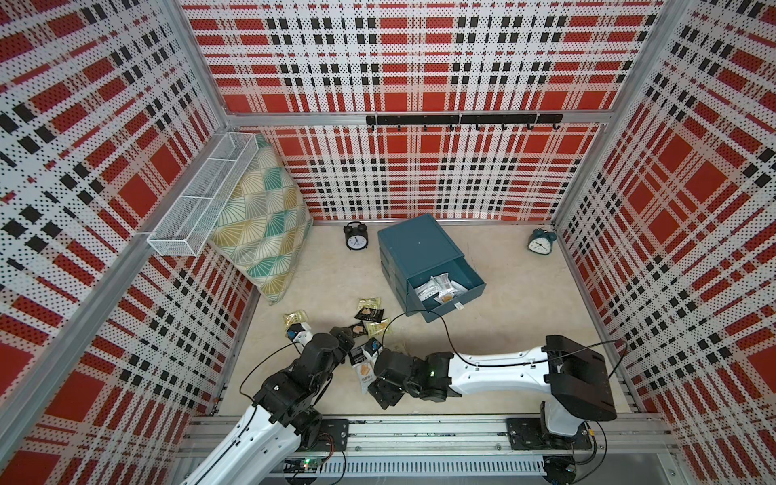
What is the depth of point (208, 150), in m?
0.829
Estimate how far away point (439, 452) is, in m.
0.734
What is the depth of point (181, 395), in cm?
74.7
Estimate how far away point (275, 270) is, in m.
0.953
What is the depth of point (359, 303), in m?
0.967
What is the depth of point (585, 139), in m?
1.000
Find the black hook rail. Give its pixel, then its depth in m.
(424, 121), 0.900 m
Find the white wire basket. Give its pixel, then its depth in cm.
(185, 229), 69.9 cm
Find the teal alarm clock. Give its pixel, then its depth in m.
(541, 241), 1.093 m
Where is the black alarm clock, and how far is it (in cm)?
(357, 237), 111.1 cm
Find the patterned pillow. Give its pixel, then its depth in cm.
(262, 235), 87.3 cm
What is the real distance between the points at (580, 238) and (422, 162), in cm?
66.6
